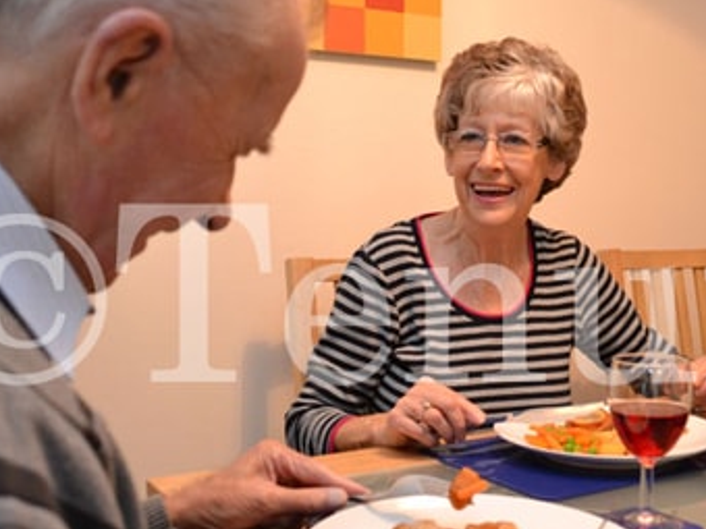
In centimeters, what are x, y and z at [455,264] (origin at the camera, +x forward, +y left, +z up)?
(176, -20, 0)

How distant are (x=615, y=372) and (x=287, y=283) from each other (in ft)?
3.71

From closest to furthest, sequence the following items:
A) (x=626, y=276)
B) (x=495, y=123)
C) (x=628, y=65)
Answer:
(x=495, y=123) → (x=626, y=276) → (x=628, y=65)

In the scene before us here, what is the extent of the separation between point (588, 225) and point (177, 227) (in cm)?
206

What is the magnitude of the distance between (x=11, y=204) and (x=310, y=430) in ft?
2.86

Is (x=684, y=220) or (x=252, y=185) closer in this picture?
(x=252, y=185)

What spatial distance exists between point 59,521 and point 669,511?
28.1 inches

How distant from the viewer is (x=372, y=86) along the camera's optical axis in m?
2.30

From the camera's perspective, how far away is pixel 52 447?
0.52 metres

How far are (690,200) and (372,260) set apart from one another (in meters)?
1.57

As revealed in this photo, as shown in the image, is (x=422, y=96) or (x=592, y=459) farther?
(x=422, y=96)

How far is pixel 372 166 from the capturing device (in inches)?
91.7

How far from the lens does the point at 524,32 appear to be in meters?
2.51

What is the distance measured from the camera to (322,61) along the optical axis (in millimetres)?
2234

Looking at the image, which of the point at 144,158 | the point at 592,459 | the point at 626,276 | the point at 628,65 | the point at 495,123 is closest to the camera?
the point at 144,158

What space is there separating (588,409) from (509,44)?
75 centimetres

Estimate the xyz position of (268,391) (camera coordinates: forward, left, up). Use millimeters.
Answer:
(2226, 199, -303)

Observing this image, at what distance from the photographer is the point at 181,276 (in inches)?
83.3

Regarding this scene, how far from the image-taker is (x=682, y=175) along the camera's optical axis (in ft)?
9.37

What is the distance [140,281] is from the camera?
6.80 feet

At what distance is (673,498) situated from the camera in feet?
3.37

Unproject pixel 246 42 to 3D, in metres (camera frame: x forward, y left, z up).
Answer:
(0.67, 0.07, 0.16)

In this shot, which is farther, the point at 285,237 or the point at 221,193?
the point at 285,237
